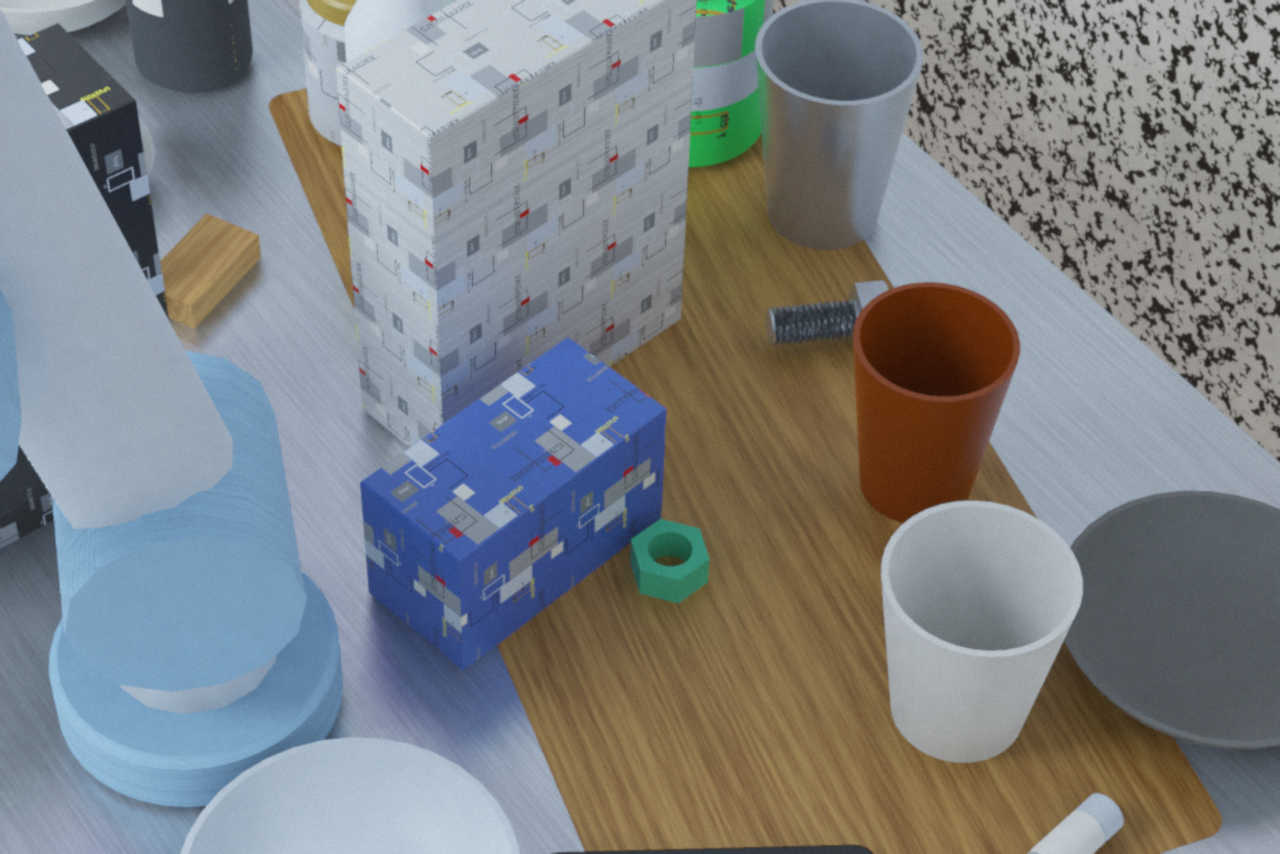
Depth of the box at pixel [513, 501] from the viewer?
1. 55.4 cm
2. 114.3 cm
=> 2
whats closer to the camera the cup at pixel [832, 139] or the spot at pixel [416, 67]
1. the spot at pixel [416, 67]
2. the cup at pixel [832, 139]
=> 1
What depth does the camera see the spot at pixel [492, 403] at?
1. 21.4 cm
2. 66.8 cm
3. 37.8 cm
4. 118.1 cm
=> 4
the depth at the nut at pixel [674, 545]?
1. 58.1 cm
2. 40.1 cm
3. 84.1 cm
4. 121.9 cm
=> 4
